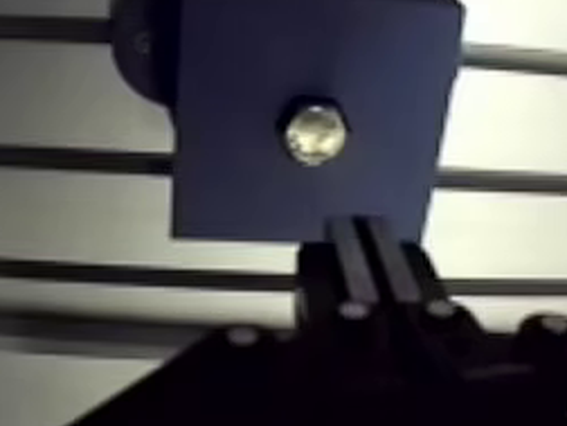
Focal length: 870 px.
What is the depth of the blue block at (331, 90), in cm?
23.3
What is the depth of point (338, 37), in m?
0.220
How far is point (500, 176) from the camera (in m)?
0.326
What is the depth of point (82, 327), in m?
0.350
